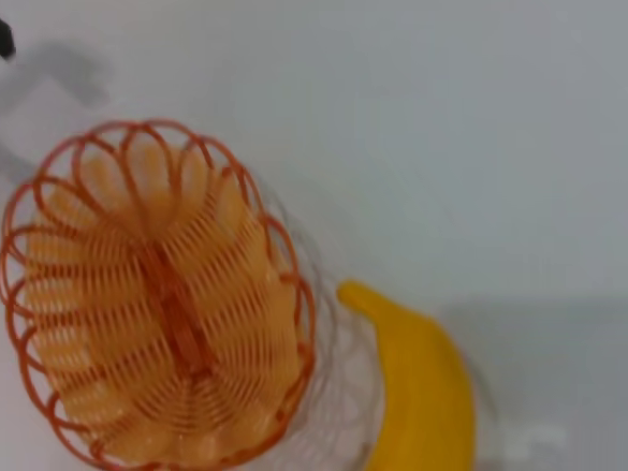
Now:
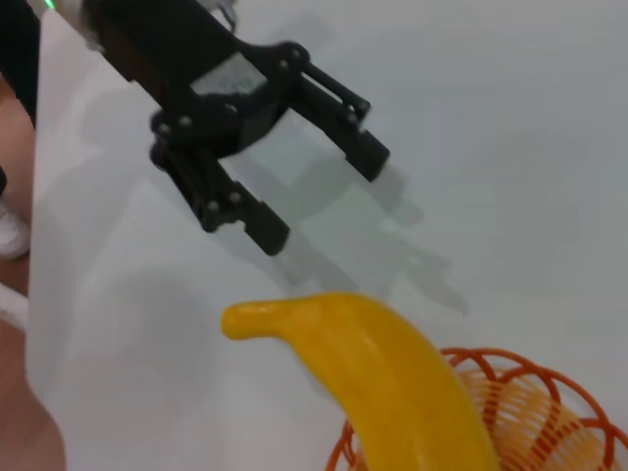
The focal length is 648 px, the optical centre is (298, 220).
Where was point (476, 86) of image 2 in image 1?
out of view
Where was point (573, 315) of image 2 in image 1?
[205, 102]
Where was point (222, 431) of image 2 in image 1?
out of view
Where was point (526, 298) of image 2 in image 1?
[168, 100]
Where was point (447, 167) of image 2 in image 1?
[92, 13]
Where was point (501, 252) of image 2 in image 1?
[145, 70]
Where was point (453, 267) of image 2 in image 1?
[107, 93]
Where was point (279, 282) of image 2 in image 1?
out of view
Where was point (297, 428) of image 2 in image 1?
out of view
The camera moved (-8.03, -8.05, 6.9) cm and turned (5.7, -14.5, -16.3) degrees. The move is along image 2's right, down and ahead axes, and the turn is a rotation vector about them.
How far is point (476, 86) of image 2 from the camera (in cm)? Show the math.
In image 1: out of view, so can't triangulate
Estimated depth ≈ 45.3 cm
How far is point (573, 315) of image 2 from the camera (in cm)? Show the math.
In image 1: (205, 102)
Lens distortion: small
With the camera's turn undone = (205, 102) rotated by (-5.7, 14.5, 16.3) degrees = (395, 169)
Shift in x = 395 − 573 = -178 px
Pixels from centre = 395 − 298 = 97 px
Depth = (focal length × move right − pixels from centre × move ahead) / shift = (648 × (-8.03) − 97 × 6.9) / (-178) = (-5203.44 − 669.3) / (-178) = -5872.74 / (-178) = 33.0 cm
